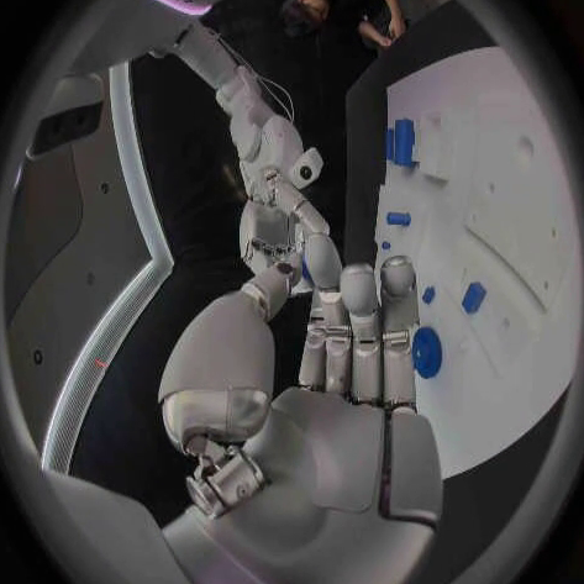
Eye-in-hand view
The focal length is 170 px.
pixel 340,211 camera range = 0.871 metres
pixel 420,258 camera range = 0.212 metres
pixel 357,191 camera range = 0.563 metres
pixel 150,264 camera range = 1.467 metres
